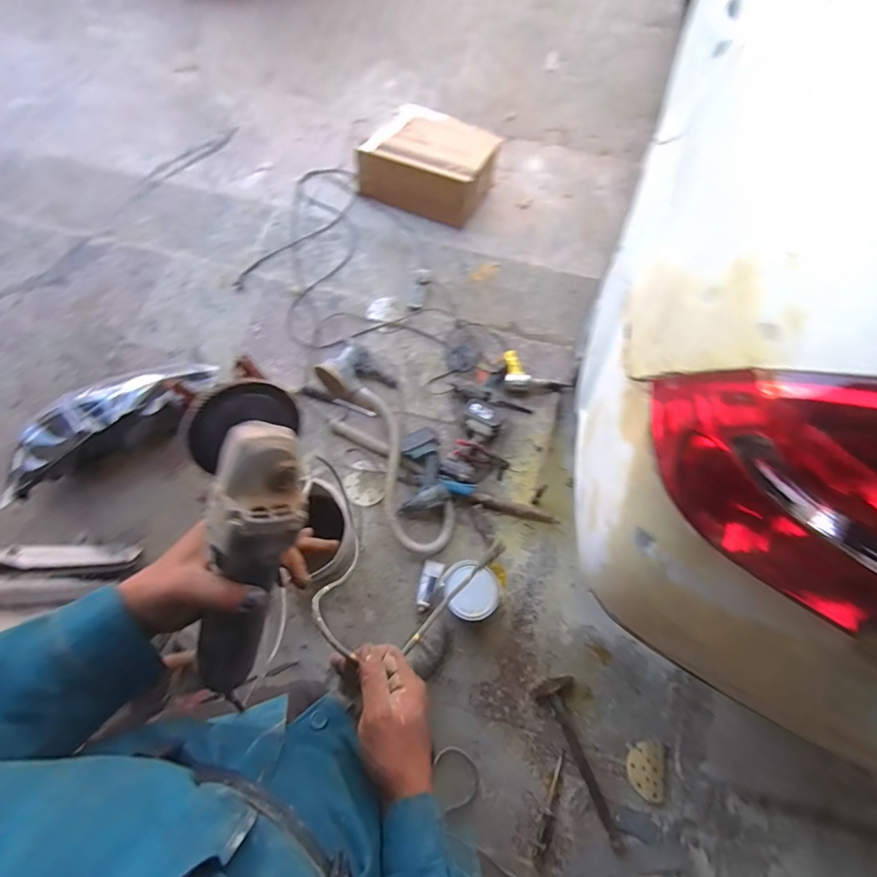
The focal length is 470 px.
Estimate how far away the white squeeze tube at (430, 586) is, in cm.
137.8
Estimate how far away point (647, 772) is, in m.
1.224
